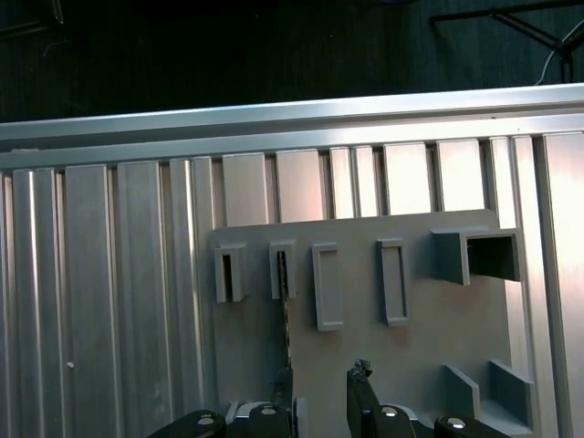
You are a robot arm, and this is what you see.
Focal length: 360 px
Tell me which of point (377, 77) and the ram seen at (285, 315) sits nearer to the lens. The ram seen at (285, 315)
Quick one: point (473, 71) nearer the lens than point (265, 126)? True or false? False
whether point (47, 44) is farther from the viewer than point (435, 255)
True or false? True
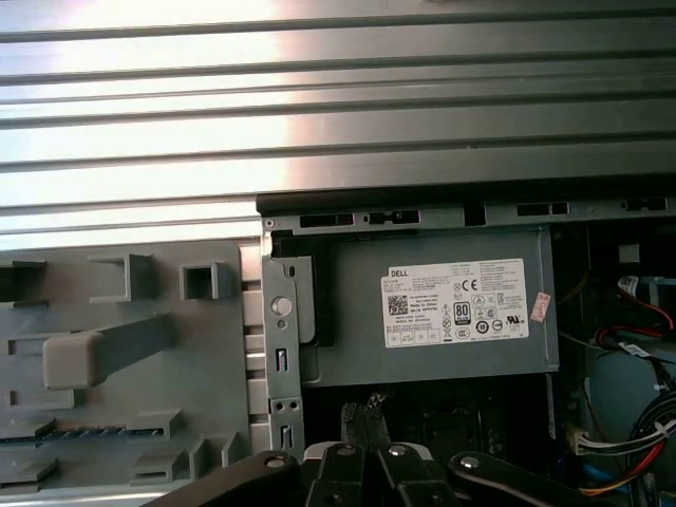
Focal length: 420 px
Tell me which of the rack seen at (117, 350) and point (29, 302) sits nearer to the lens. The rack seen at (117, 350)
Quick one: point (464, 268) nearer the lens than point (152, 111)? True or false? True
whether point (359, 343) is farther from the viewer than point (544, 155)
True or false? False
